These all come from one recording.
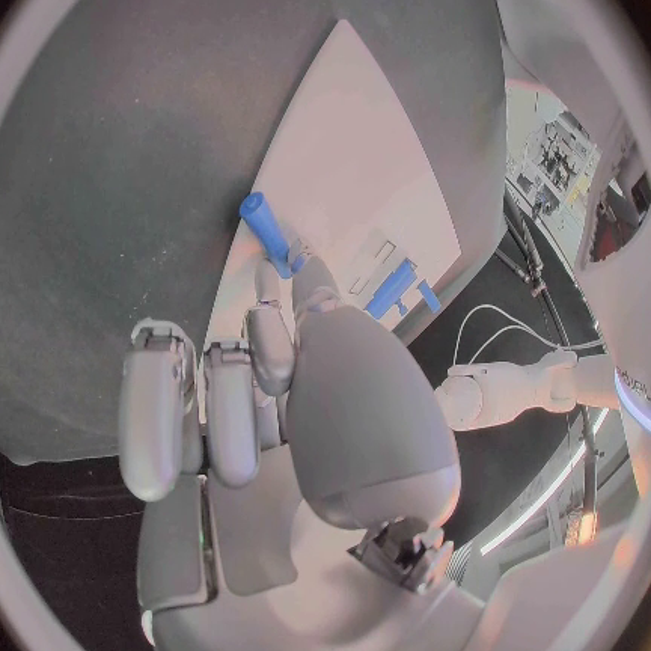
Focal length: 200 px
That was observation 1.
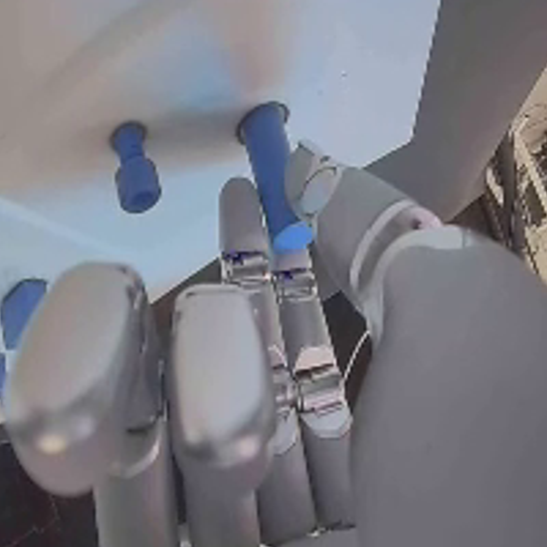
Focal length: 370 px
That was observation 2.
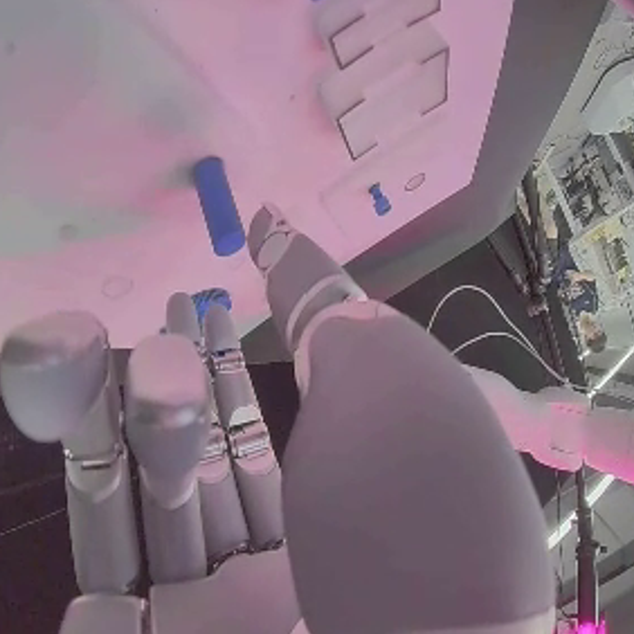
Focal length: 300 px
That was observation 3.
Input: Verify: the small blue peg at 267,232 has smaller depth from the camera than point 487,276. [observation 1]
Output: yes
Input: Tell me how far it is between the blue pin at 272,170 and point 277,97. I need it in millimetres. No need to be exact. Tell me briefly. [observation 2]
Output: Straight-line distance, the blue pin at 272,170 to point 277,97: 26 millimetres.
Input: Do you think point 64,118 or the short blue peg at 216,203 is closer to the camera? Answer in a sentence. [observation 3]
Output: Point 64,118 and the short blue peg at 216,203 differ in depth, and the closer of them is point 64,118.
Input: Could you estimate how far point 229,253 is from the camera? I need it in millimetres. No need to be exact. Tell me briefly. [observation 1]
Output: The z-distance from the camera to point 229,253 is 114 millimetres.
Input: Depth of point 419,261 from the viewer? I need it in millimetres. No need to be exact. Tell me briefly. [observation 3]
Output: The depth of point 419,261 is 579 millimetres.
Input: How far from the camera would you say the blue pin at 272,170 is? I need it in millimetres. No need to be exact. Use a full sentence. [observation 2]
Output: The distance between the camera and the blue pin at 272,170 comes out to 131 millimetres.
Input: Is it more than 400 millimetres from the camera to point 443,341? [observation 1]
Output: yes
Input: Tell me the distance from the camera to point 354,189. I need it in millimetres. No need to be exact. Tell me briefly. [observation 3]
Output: The depth of point 354,189 is 244 millimetres.
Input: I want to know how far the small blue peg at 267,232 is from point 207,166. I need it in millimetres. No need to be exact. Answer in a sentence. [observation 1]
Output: The distance separating the small blue peg at 267,232 and point 207,166 is roughly 42 millimetres.
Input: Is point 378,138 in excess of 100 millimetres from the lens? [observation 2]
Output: yes
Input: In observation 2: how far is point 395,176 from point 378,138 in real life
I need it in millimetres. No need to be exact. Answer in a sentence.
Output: Measured in 3D, the distance from point 378,138 to point 395,176 is 79 millimetres.
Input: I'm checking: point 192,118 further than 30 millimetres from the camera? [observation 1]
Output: yes
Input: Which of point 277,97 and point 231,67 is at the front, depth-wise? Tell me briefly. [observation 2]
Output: Depth-wise, of point 277,97 and point 231,67, the nearer is point 231,67.
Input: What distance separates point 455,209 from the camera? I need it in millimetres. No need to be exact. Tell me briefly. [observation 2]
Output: The distance from the camera to point 455,209 is 535 millimetres.
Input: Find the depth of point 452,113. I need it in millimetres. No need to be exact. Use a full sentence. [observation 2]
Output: The distance between the camera and point 452,113 comes out to 226 millimetres.
